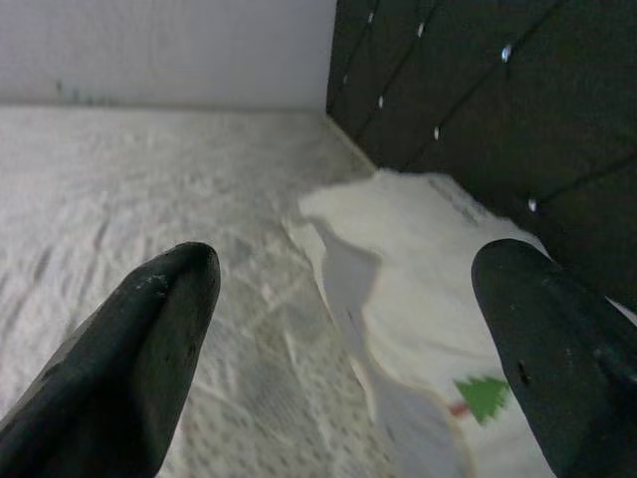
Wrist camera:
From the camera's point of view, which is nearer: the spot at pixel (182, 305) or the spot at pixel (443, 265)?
spot at pixel (182, 305)
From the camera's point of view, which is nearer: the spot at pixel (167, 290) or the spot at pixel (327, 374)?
spot at pixel (167, 290)
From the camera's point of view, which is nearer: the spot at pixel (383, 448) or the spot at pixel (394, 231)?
spot at pixel (383, 448)
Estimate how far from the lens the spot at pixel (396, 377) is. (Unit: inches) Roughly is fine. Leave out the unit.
15
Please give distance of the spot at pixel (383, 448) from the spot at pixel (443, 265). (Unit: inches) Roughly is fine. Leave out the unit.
8
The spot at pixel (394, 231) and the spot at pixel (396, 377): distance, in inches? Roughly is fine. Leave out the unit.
8
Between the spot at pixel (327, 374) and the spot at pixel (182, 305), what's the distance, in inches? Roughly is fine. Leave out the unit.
19
